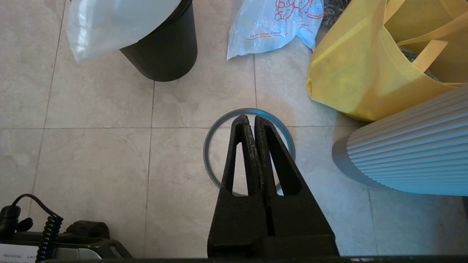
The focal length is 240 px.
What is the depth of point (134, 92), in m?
0.69
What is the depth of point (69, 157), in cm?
65.0
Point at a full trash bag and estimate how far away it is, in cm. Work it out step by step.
Position in the image: (274, 25)
Endpoints: (230, 30), (318, 30)
Apparent size = 318 - 230 = 88 px
Real size ≈ 25.0 cm
Depth = focal length * real size / apparent size = 240 * 25.0 / 88 = 68.2 cm
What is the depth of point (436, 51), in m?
0.40
